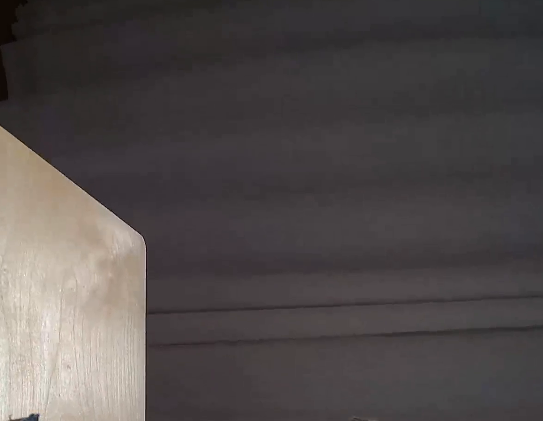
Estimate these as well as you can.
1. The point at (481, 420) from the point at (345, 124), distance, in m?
0.77 meters
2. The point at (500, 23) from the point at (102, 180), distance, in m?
1.17 meters
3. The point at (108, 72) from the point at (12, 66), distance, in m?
0.37 meters
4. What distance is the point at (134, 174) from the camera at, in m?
1.22 meters
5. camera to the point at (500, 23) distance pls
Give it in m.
1.30 meters
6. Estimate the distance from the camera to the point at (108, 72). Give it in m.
1.35 meters
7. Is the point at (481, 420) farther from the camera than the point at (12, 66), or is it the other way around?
the point at (12, 66)
